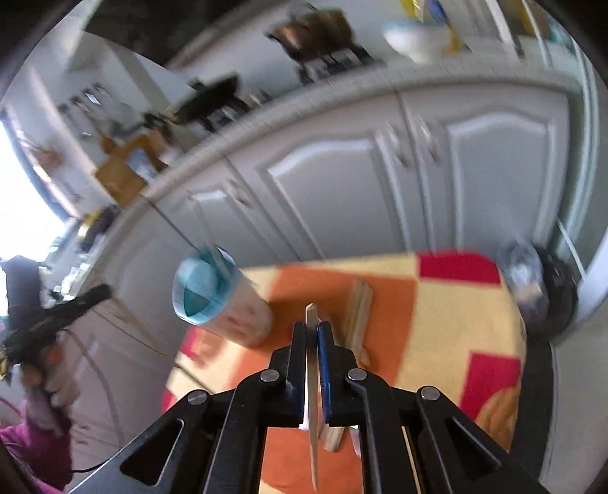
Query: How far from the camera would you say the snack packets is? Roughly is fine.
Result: I'd need a view that shows the snack packets, and this one doesn't.
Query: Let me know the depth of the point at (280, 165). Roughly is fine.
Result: 535 mm.
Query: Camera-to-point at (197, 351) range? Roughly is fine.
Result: 420 mm.
